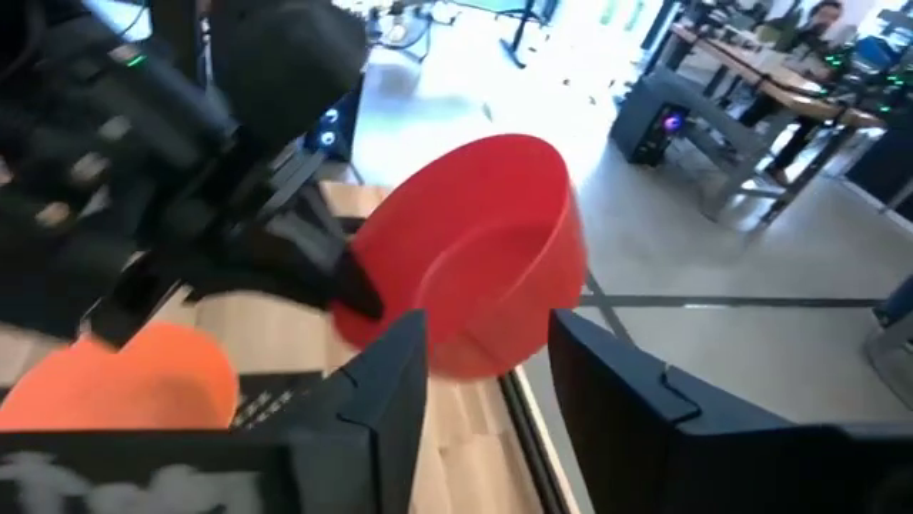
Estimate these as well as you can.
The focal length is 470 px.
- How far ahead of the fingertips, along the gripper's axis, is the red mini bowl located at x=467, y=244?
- 130 mm more.
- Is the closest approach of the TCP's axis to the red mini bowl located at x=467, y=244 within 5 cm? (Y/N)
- Y
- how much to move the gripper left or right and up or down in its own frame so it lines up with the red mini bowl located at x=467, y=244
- It's 5 mm left and 23 mm down in the gripper's frame.
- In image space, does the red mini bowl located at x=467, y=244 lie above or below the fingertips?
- In the image, the red mini bowl located at x=467, y=244 is above the fingertips.
